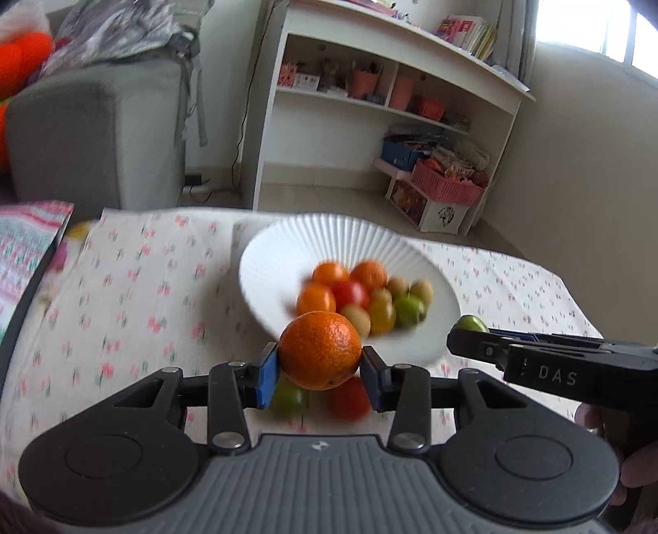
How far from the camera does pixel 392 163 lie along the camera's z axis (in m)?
1.289

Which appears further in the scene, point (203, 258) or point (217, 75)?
point (217, 75)

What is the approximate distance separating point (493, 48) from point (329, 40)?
0.845 m

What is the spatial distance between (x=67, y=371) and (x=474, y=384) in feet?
0.880

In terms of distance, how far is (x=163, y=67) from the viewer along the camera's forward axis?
0.409 metres

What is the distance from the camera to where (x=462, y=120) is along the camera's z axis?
113.0 cm

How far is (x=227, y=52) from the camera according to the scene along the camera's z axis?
2.718 ft

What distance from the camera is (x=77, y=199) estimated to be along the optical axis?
0.944 feet

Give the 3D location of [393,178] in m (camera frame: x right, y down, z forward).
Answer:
(0.319, -0.449, 1.254)

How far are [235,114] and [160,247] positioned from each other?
0.921m

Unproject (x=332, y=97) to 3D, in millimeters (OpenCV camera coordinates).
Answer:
(44, -642, 936)

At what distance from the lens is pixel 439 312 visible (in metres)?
0.276

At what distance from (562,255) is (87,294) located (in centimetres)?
133.0

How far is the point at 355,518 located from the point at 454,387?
0.067 metres

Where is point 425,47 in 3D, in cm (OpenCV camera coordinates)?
(31.7, -70.4, 68.0)

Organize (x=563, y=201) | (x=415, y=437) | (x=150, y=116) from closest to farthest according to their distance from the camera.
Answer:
(x=415, y=437) < (x=150, y=116) < (x=563, y=201)

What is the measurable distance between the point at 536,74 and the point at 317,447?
1474 millimetres

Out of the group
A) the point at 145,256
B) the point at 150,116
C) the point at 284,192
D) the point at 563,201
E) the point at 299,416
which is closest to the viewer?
the point at 299,416

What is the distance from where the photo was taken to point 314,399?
22.0 cm

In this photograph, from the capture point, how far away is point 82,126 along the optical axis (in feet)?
0.775

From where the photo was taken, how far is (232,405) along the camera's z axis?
2.95 inches

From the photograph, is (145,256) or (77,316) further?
(145,256)

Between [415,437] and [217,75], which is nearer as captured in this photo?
[415,437]
